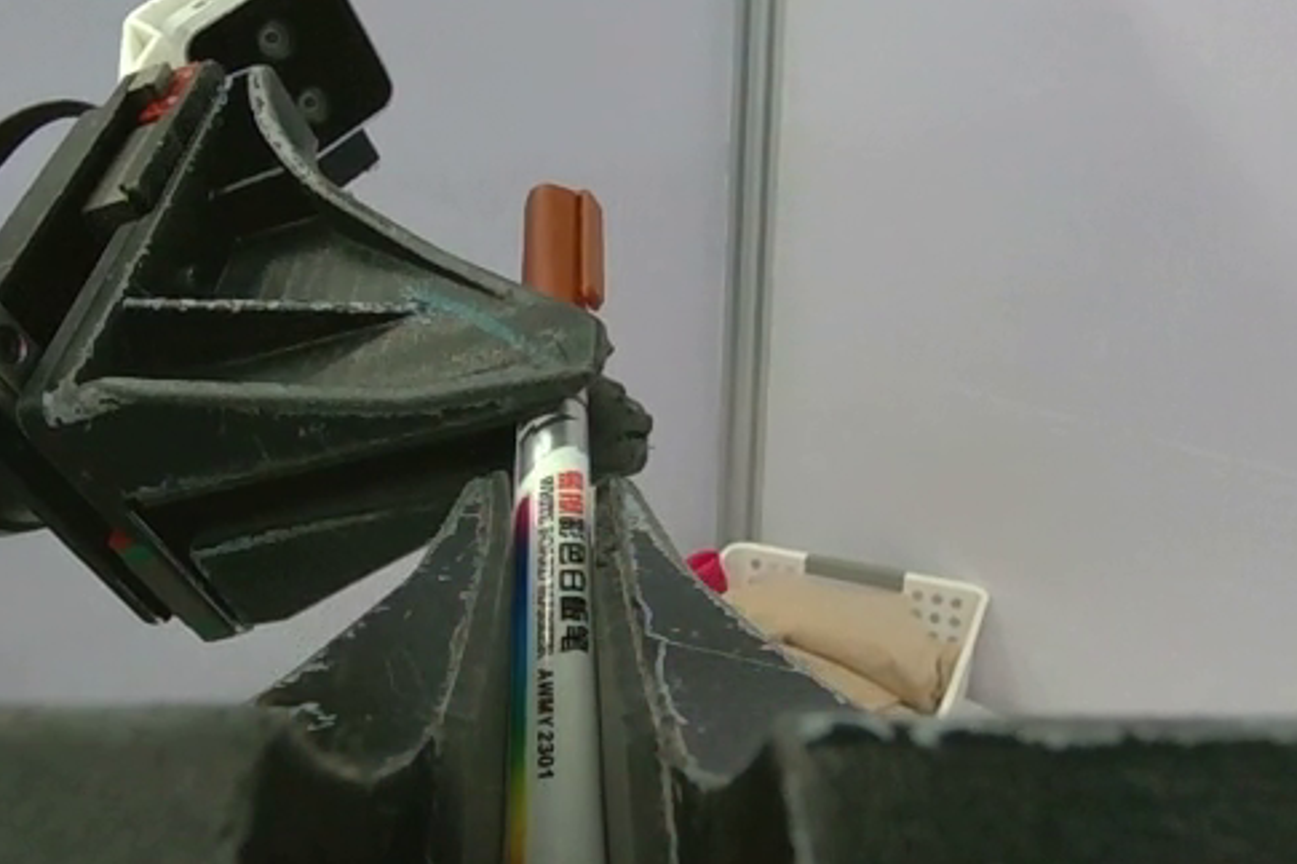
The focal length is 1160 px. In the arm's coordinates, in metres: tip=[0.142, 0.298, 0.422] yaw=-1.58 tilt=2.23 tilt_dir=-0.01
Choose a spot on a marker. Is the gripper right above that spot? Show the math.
Marker: at (554, 806)
Going straight down, the gripper lands at: (556, 500)
Offset right in the picture ~ 0.000 m
Offset up in the picture ~ -0.052 m
Picture right, in the arm's axes = (cos(yaw), sin(yaw)) = (cos(-1.58), sin(-1.58)) = (-0.009, -1.000)
Picture up, in the arm's axes = (-sin(yaw), cos(yaw)) = (1.000, -0.009)
Move = offset right * picture right + offset up * picture up = 0.000 * (-0.009, -1.000) + (-0.052) * (1.000, -0.009) = (-0.052, 0.000) m
Target = tip + move = (0.142, 0.298) + (-0.052, 0.000) = (0.090, 0.298) m
Distance to move = sqrt((-0.052)**2 + 0.000**2) = 0.052 m
Lined up (within 0.02 m)? 0.052 >= 0.02, so no
